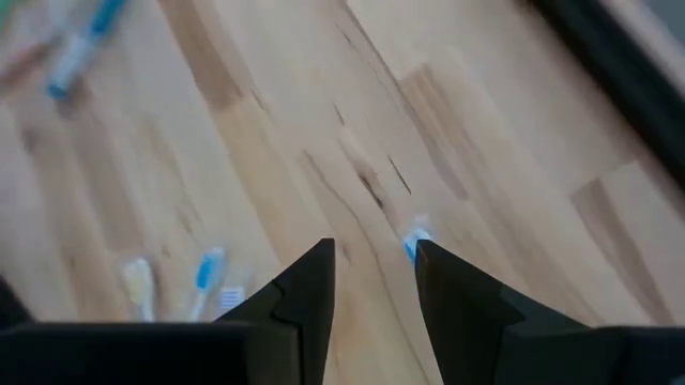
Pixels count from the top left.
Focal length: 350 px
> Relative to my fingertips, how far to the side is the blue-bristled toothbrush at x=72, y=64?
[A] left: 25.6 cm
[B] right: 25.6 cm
A
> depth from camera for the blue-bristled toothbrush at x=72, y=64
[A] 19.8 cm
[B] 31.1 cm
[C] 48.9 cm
B
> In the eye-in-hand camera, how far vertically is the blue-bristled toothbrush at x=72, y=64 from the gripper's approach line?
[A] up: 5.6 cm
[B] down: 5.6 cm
A
